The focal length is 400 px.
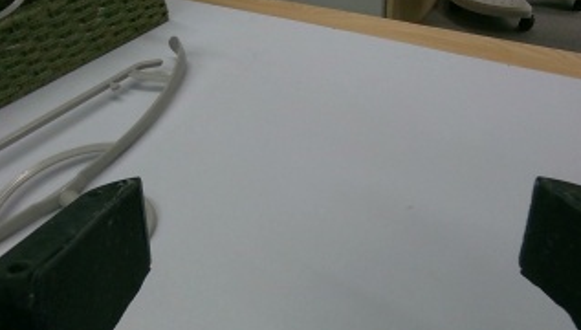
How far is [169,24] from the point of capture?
537 mm

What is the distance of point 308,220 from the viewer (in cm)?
26.8

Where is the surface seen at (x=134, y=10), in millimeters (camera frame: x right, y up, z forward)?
(-195, 195, 503)

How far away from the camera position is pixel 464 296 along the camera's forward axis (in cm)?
21.8

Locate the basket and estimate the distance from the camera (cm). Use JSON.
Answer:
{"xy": [28, 37], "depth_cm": 41.8}

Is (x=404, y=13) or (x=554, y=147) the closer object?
(x=554, y=147)

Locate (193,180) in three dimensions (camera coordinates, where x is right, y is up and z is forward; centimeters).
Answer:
(-7.4, -1.2, 30.8)

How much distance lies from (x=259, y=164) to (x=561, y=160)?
0.224 metres

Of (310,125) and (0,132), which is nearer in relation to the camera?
(310,125)

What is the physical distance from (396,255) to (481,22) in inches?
71.62

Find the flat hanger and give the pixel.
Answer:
(76, 147)

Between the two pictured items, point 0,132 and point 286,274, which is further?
point 0,132

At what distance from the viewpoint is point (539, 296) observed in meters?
0.213

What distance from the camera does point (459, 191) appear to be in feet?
0.896

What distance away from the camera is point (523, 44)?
437 millimetres

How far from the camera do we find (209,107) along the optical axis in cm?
38.1

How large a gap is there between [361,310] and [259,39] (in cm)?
35.8

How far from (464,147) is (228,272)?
0.200m

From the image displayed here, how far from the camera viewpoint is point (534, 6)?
1800 mm
